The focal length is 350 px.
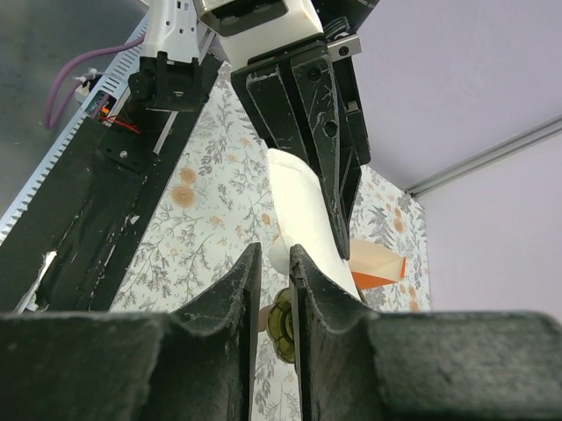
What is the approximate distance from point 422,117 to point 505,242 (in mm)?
355

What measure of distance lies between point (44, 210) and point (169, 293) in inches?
7.60

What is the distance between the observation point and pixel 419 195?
1.058m

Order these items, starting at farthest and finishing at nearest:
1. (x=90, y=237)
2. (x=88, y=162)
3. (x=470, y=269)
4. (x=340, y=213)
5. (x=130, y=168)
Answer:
1. (x=470, y=269)
2. (x=130, y=168)
3. (x=88, y=162)
4. (x=90, y=237)
5. (x=340, y=213)

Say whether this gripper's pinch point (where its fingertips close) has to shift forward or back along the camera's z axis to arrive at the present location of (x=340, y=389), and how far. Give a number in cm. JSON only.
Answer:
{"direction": "back", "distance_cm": 9.7}

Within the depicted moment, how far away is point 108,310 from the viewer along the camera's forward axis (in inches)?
17.23

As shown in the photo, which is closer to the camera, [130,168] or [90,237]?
[90,237]

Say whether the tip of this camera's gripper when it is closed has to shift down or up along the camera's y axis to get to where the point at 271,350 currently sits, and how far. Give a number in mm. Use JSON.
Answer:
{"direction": "down", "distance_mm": 207}

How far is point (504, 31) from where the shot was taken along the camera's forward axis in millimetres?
655

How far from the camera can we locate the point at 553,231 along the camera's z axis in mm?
716

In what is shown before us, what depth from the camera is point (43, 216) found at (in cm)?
42.8

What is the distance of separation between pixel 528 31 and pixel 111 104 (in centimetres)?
76.8

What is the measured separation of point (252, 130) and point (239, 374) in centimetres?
68.1

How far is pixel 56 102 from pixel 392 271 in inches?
23.51

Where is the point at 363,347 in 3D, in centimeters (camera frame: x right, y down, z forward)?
(0.9, 1.5, 3.9)

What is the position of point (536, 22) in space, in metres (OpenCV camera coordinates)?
(0.477, -0.353, 0.635)

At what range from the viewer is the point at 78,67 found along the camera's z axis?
0.530 metres

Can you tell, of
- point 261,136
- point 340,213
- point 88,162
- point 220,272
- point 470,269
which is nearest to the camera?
point 340,213

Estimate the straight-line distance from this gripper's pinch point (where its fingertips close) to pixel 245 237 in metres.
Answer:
0.461

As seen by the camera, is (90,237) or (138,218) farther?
(138,218)

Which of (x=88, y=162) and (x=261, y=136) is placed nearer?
(x=261, y=136)

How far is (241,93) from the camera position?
0.214 metres

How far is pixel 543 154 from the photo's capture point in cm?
80.0

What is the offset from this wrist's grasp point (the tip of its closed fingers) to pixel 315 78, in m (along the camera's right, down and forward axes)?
(0.023, -0.094, 0.046)

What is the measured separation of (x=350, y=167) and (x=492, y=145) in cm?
81.6

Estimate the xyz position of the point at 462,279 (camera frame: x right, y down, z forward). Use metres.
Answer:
(0.448, 0.166, 0.838)

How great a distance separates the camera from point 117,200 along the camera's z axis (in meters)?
0.493
